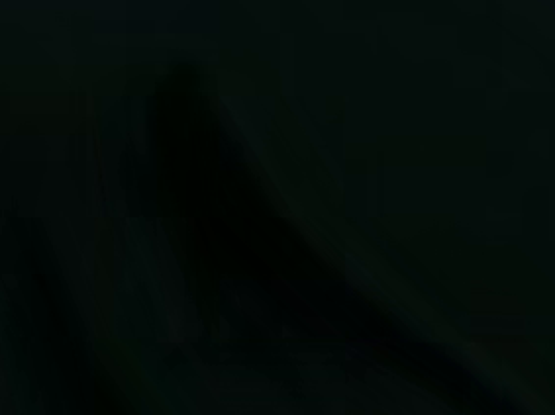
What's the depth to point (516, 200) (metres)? roughly 0.334 m
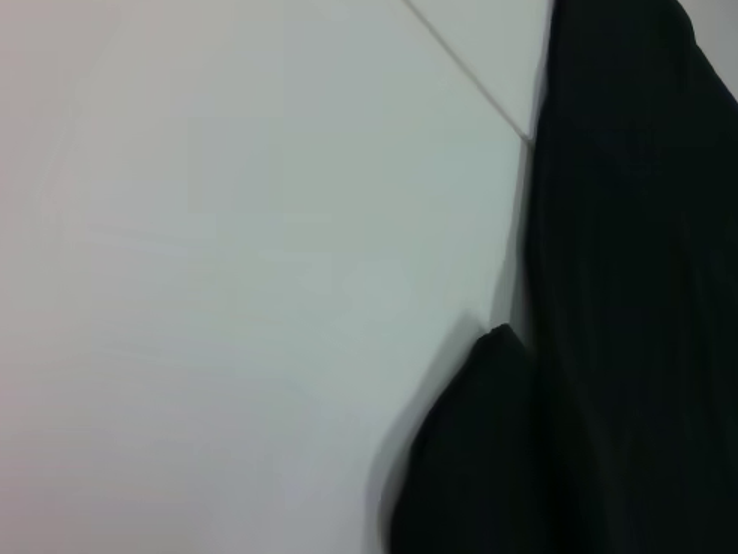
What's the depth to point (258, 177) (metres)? roughly 0.237 m
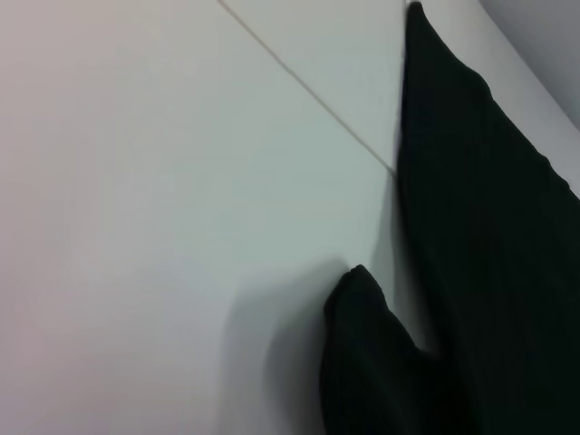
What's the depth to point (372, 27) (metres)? roughly 0.453 m
